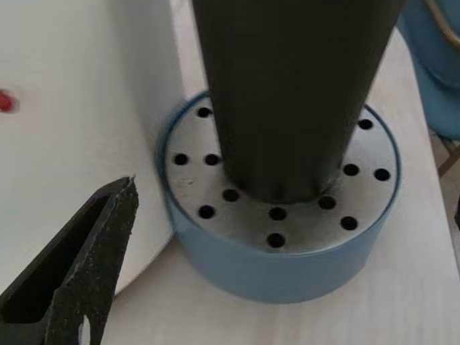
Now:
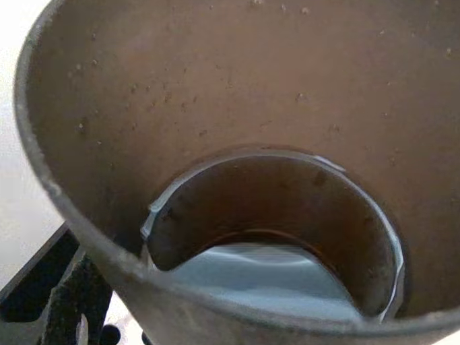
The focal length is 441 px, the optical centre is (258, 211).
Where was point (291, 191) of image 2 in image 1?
hidden
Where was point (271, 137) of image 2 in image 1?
out of view
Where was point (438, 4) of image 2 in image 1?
out of view
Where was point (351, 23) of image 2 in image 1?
out of view
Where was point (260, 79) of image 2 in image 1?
out of view
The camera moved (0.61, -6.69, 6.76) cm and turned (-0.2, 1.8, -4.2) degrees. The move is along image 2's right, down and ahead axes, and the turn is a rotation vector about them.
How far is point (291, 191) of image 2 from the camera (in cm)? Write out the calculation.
Same point in image 1: hidden, so can't triangulate
Estimated depth ~ 12.4 cm
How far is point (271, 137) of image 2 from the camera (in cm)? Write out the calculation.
Same point in image 1: out of view, so can't triangulate
Estimated depth ~ 11.5 cm
